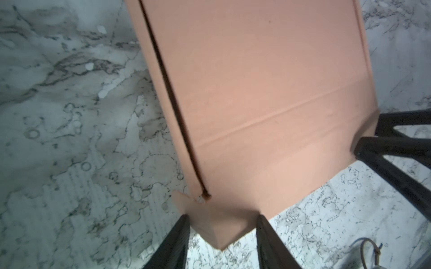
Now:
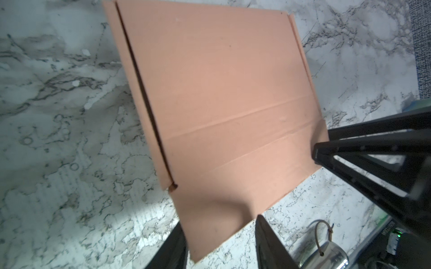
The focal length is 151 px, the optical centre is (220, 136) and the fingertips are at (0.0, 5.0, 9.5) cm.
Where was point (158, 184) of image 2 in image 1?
[182, 190]
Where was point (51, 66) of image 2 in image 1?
[62, 45]
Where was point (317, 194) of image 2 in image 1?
[362, 206]
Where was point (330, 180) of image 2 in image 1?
[378, 191]
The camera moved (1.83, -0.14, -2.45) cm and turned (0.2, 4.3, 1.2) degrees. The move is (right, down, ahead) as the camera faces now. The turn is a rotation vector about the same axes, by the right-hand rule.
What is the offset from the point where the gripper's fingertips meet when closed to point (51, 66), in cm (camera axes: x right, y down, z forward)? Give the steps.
Match in image 1: (62, 45)
Lens distortion: small
Corrected for the turn = (62, 45) rotated by (-0.2, -4.3, -1.2) degrees = (34, 41)
Shift in y = 41 - 66 = -25 px
Pixels from centre = 41 - 136 = -95 px
Depth = (focal length · move down - pixels from centre · move ahead) / shift = (151 · (-0.14) - (-95) · (-2.45)) / (-25) = (-21.14 - 232.75) / (-25) = -253.89 / (-25) = 10.2 cm
Right of the camera ≈ -11.4 cm
Down from the camera ≈ -4.5 cm
From the fingertips = (right, down, depth) - fingertips = (-11.4, -4.5, 10.2) - (0.0, 5.0, 9.5) = (-11.4, -9.5, 0.7) cm
Between the fingers? no
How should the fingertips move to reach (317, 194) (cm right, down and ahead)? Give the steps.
Match in image 1: (362, 206)
Lens distortion: small
Corrected for the turn = (362, 206) rotated by (-0.2, -4.3, -1.2) degrees = (344, 199)
Shift in x = 344 - 317 = 27 px
Pixels from centre = 344 - 220 = 124 px
Depth = (focal length · move right - pixels from centre · move ahead) / shift = (151 · 1.83 - 124 · (-2.45)) / 27 = (276.33 - (-303.8)) / 27 = 580.13 / 27 = 21.5 cm
Right of the camera ≈ 13.8 cm
Down from the camera ≈ 7.6 cm
From the fingertips = (right, down, depth) - fingertips = (13.8, 7.6, 21.5) - (0.0, 5.0, 9.5) = (13.8, 2.6, 12.0) cm
Between the fingers? no
